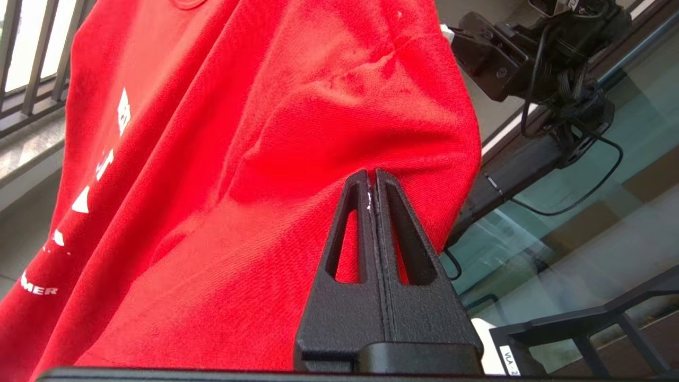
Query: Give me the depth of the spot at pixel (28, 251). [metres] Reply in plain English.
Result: The depth of the spot at pixel (28, 251) is 1.085 m.
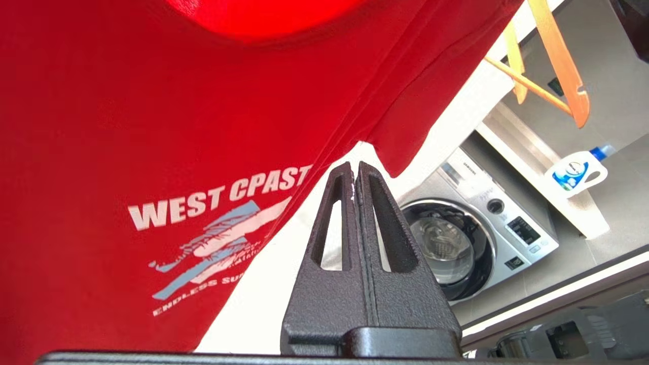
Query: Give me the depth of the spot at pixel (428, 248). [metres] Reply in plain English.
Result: The depth of the spot at pixel (428, 248) is 1.476 m.
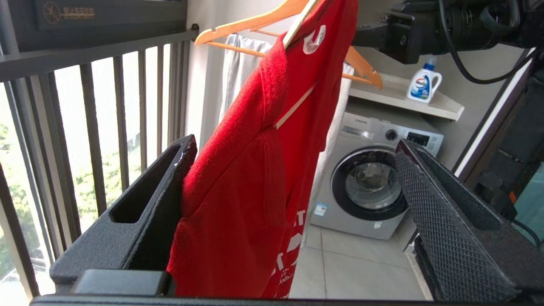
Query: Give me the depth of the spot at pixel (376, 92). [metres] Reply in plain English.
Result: The depth of the spot at pixel (376, 92) is 1.457 m.
